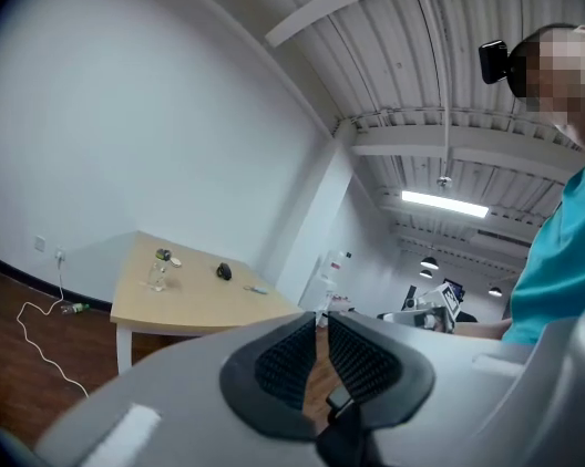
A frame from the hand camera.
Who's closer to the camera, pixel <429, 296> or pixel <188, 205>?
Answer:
pixel <429, 296>
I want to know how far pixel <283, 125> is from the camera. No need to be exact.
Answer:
134 cm
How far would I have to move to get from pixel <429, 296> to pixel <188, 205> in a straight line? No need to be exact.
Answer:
133 cm
